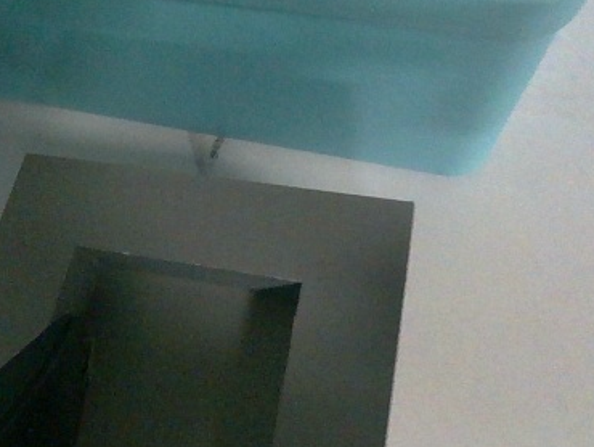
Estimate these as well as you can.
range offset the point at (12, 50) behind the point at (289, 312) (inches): 2.7
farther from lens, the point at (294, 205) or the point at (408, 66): point at (408, 66)
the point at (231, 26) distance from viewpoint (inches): 6.2
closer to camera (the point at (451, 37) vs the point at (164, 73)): point at (451, 37)
